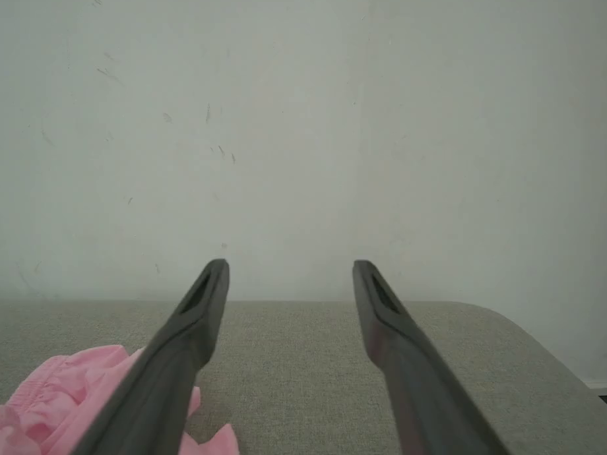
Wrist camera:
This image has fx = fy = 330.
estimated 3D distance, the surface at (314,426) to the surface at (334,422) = 0.018 meters
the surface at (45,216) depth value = 0.535 meters
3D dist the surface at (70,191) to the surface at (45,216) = 0.074 meters
